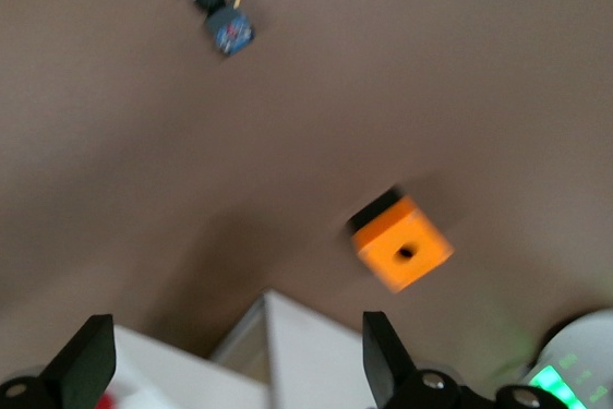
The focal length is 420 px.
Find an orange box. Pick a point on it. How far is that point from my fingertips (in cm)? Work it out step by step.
Where the fingertips would meet: pixel (238, 318), depth: about 16.4 cm
Orange box: pixel (398, 242), depth: about 46.2 cm
Ahead = object depth - fingertip depth = 46.2 - 16.4 = 29.8 cm
Right of the fingertips: about 15.6 cm
Down from the fingertips: about 2.5 cm
Straight-line distance = sqrt(ahead^2 + right^2 + down^2) = sqrt(29.8^2 + 15.6^2 + 2.5^2) = 33.7 cm
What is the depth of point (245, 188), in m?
0.497
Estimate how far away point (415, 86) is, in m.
0.455
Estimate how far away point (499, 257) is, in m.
0.554
